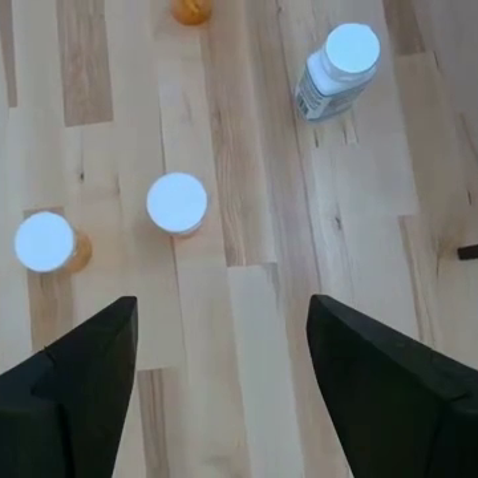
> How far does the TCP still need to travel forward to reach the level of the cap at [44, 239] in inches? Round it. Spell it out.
Eight inches.
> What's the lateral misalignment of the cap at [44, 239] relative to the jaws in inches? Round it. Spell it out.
Five inches to the left.
